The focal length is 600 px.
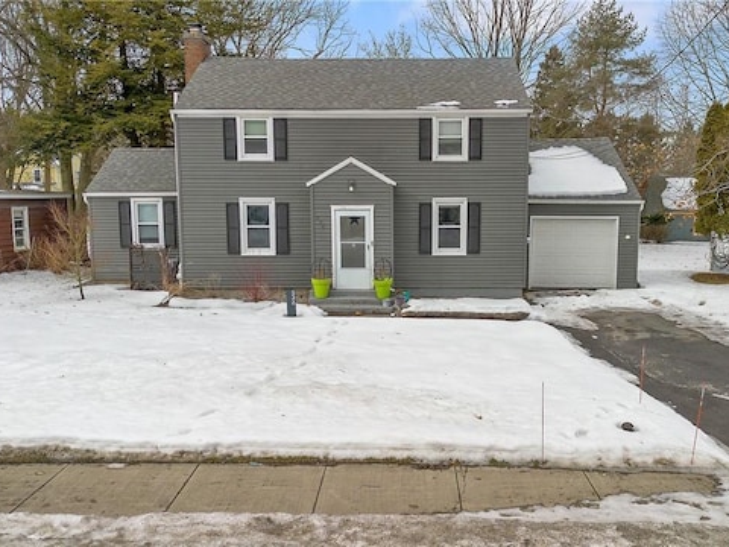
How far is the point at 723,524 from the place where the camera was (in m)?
4.54

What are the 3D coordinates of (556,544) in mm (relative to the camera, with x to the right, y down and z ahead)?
(1359, 1915, 4207)

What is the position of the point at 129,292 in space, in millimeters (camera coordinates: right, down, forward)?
(-6359, 514, 16801)

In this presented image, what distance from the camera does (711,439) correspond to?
640cm

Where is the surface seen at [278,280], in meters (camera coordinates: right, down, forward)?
(-2.36, 0.19, 16.92)

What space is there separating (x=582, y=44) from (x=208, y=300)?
28.4m

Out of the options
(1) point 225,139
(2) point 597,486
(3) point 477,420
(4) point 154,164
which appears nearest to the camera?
(2) point 597,486

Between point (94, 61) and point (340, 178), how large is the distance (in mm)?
16305

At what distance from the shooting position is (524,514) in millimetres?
4705

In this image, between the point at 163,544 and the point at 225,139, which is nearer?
the point at 163,544

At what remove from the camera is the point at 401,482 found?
5334 mm

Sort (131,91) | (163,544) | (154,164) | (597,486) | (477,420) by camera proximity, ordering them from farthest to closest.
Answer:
(131,91) > (154,164) > (477,420) > (597,486) > (163,544)

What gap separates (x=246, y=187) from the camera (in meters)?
16.7

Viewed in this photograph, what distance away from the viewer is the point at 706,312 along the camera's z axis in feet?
46.2

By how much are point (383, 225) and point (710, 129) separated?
37.4 feet

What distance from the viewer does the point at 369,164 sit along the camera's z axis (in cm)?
1650

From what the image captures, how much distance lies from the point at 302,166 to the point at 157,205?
16.8 ft

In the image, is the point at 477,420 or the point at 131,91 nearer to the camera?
the point at 477,420

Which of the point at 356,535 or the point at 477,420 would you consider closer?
the point at 356,535

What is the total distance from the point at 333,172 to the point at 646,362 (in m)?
9.08

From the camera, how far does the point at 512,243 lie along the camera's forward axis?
16354mm

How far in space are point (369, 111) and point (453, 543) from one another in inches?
537

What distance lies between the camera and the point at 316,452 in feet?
19.4
